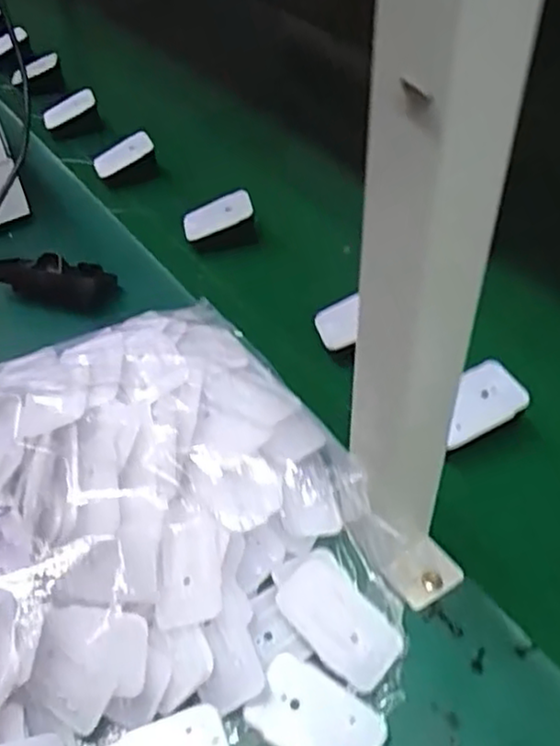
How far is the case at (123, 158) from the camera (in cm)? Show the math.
Edges: (95, 172), (151, 139)
Real span ~ 7.4 cm
Apparent span = sqrt((151 - 95)**2 + (172 - 139)**2) = 65 px
Focal length ~ 710 px
Distance = focal length * real span / apparent span = 710 * 7.4 / 65 = 80.8 cm
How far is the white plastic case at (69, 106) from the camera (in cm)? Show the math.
Edges: (43, 123), (94, 95)
Real span ~ 7.3 cm
Apparent span = sqrt((94 - 43)**2 + (123 - 95)**2) = 58 px
Distance = focal length * real span / apparent span = 710 * 7.3 / 58 = 89.4 cm
